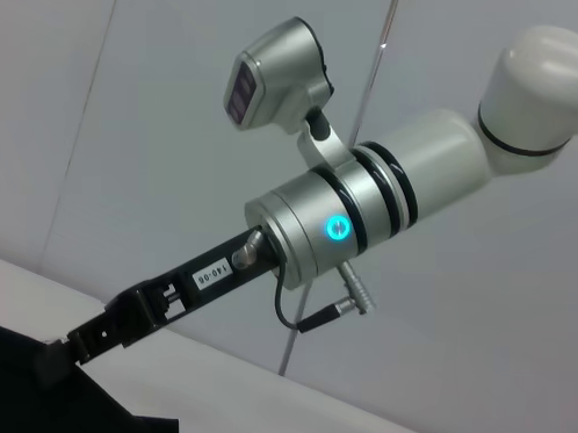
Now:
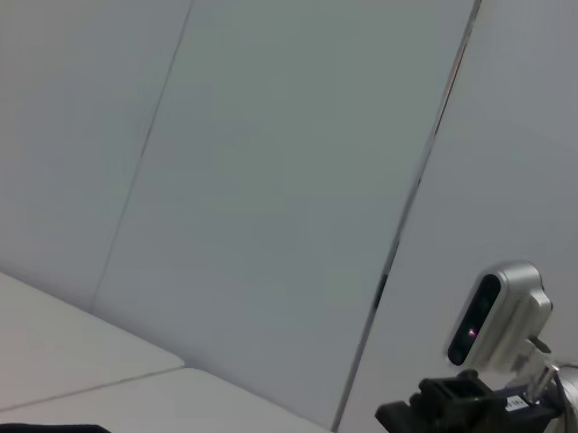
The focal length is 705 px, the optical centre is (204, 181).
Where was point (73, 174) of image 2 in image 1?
[14, 133]
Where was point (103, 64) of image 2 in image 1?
[40, 19]
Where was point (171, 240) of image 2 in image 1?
[116, 196]
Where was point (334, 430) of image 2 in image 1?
[282, 373]
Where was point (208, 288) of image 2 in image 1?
[155, 241]
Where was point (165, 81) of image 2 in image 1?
[104, 35]
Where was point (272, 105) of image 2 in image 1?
[212, 55]
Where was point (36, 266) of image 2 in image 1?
out of view
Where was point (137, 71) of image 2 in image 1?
[75, 25]
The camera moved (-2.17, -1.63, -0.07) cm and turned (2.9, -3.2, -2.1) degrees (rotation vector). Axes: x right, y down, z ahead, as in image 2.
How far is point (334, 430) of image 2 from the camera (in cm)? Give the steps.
Match in image 1: (282, 373)
Lens distortion: small
With the camera's turn undone = (282, 373) rotated by (-2.9, 3.2, 2.1) degrees = (316, 417)
Disparity in x = 316 - 334 = -18 px
Pixels from centre = 316 - 204 = 112 px
Depth = (focal length * move right - pixels from centre * move ahead) / disparity = (705 * (-2.17) - 112 * (-0.07)) / (-18) = (-1529.85 - (-7.84)) / (-18) = -1522.01 / (-18) = 84.6 cm
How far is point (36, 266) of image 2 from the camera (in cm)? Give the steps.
Match in image 1: out of view, so can't triangulate
Depth ~ 106.7 cm
